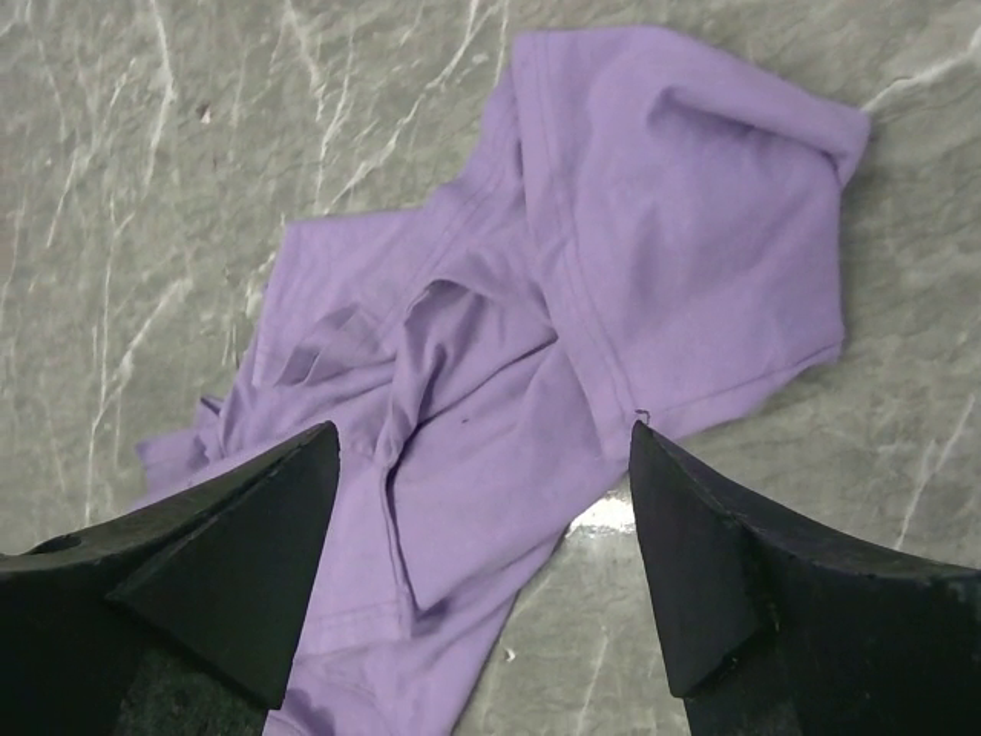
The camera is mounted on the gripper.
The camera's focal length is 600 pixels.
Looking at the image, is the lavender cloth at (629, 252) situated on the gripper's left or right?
right
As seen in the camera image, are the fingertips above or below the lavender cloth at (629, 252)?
below
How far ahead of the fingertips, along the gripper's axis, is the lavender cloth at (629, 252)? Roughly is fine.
12 centimetres
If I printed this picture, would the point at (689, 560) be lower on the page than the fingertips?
yes
